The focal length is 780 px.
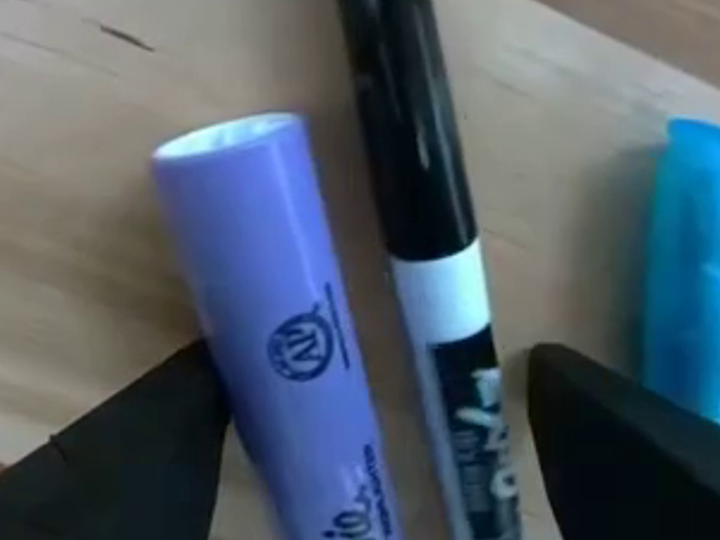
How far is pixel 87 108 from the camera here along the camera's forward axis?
9.7 cm

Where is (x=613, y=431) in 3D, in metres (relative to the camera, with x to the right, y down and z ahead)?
(0.027, 0.017, 0.084)

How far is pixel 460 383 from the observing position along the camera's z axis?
98 millimetres

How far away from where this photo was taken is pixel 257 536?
0.418ft

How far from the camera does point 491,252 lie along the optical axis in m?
0.109

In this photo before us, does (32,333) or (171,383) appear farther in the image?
(32,333)

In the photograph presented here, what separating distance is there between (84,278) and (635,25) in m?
0.080

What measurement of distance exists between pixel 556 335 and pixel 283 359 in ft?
0.150

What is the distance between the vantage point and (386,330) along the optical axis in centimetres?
11.1

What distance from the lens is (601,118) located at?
0.103 meters

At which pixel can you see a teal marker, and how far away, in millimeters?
(699,280), 95 millimeters

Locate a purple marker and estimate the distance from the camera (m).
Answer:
(290, 414), 0.092 m

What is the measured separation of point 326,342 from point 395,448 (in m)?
0.035

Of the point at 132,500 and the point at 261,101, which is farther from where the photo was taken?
the point at 261,101

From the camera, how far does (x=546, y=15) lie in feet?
0.317

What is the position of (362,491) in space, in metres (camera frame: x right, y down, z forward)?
(0.000, 0.028, 0.097)

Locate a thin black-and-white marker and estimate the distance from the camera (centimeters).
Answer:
(419, 221), 9.0 centimeters

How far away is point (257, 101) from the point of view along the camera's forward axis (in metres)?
0.098

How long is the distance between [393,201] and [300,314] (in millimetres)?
17

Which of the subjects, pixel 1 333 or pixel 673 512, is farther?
pixel 1 333
